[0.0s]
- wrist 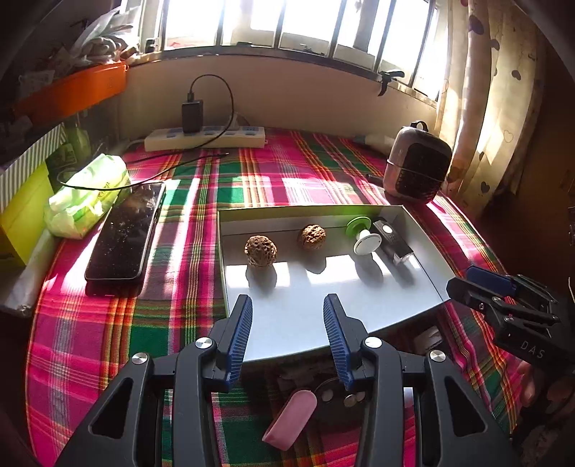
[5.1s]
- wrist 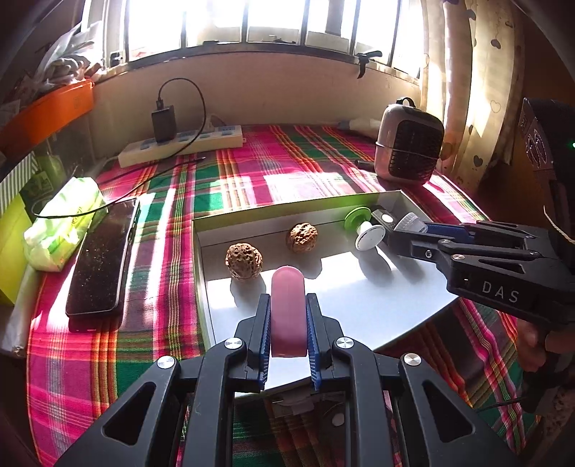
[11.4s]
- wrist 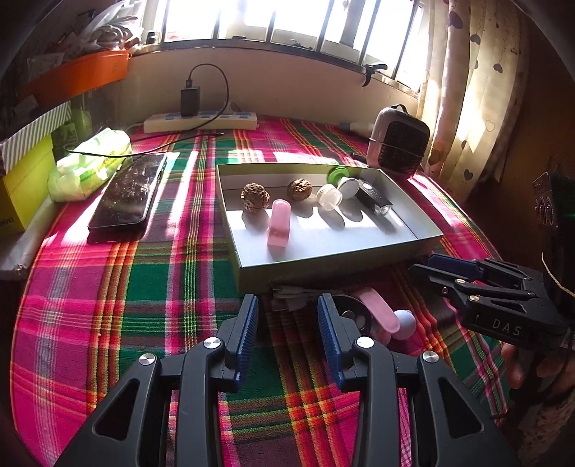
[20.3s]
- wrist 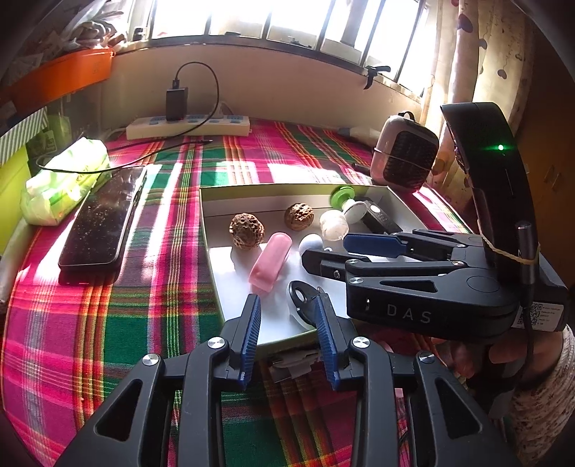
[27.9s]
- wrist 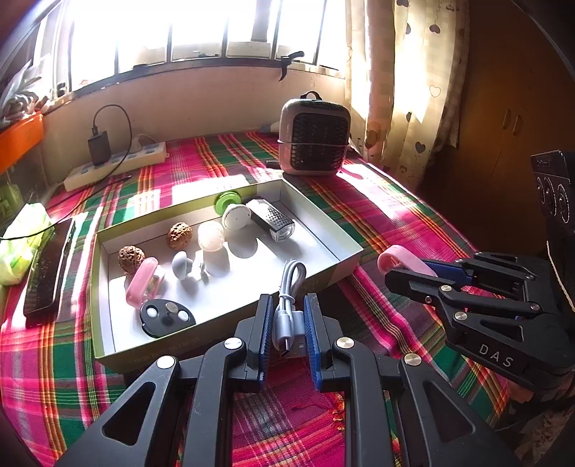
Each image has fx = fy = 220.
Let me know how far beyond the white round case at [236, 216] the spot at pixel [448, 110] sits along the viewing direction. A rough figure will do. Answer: 0.38 m
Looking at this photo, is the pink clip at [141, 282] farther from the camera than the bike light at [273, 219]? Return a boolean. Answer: False
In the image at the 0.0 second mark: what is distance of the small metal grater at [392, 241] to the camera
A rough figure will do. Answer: 0.24 m
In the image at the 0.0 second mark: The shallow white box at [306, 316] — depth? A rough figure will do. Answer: 0.18 m
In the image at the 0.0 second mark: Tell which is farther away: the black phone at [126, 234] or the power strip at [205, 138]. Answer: The power strip
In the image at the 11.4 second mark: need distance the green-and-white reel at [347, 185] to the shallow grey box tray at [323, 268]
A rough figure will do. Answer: 0.15 m
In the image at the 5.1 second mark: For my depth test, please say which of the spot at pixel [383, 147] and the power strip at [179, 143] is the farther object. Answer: The power strip at [179, 143]
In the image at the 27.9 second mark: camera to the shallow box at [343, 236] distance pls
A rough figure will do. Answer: 0.22 m
